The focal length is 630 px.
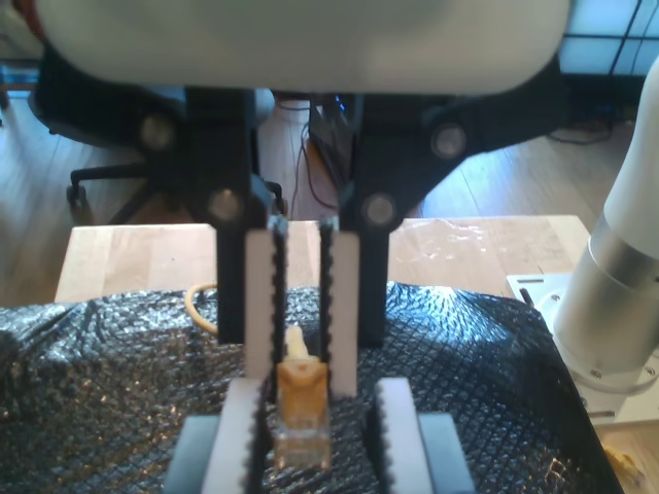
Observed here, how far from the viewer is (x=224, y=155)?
139mm

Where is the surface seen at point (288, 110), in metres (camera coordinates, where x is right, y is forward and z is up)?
(-0.149, 2.224, 0.499)

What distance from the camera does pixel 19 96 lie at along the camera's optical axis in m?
2.135

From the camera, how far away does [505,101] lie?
0.449 ft

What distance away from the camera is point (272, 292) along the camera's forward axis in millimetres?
150

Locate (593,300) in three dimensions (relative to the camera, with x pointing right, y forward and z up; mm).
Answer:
(232, 558, -43)

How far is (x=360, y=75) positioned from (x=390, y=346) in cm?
41.8

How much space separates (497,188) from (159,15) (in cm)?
201.5

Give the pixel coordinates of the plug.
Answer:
(303, 437)

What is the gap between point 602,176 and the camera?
2.124 metres

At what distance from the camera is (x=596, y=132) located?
7.645 ft

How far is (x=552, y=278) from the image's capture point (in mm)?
685

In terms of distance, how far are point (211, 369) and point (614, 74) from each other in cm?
235.1

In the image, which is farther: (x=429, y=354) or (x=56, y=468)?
(x=429, y=354)

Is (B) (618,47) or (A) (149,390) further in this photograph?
(B) (618,47)

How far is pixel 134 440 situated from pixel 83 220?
56.38 inches

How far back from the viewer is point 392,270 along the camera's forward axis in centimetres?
68.4

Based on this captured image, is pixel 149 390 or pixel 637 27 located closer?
pixel 149 390
